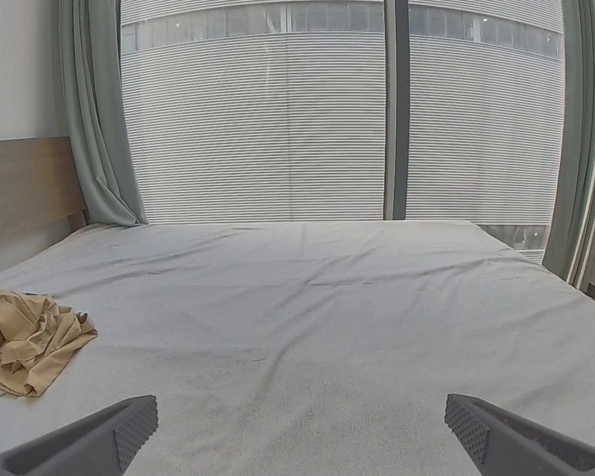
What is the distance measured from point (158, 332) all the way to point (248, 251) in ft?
1.666

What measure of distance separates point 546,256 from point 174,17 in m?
2.349

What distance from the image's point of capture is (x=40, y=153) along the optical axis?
3.748 feet

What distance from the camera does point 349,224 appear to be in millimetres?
1397

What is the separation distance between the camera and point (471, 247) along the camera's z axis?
1.064m

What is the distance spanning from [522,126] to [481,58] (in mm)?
408

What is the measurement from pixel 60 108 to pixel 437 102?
1.856 meters

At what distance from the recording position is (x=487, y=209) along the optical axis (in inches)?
57.67

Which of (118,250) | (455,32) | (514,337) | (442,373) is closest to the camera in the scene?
(442,373)

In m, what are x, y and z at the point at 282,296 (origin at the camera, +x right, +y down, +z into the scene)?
(-0.037, 0.144, 0.755)

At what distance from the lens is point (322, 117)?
1476mm

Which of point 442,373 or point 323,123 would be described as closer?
point 442,373

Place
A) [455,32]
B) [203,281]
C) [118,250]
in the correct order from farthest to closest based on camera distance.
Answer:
[455,32], [118,250], [203,281]

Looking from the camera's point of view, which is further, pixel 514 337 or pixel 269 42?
pixel 269 42

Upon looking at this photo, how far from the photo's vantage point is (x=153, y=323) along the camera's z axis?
24.96 inches

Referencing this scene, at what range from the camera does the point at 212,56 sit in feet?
4.550

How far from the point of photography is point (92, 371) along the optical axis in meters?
0.475

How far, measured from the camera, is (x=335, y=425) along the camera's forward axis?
15.09 inches

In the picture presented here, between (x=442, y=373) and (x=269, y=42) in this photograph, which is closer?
(x=442, y=373)

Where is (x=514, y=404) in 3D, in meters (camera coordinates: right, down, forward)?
(0.330, 0.251, 0.374)

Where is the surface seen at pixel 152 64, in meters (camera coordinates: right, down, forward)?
(-0.741, -0.889, 1.384)

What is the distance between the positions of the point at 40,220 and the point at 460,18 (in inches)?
85.69

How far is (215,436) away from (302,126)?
1391 mm
